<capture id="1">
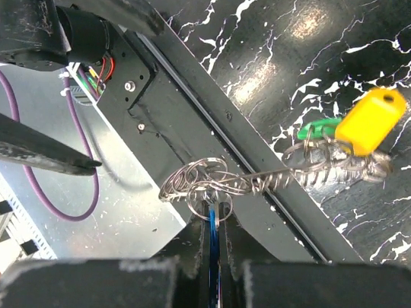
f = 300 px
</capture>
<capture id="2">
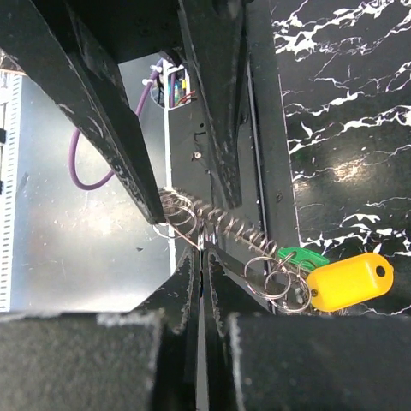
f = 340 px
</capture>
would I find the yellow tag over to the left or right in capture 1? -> right
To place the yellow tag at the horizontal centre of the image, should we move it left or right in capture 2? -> left
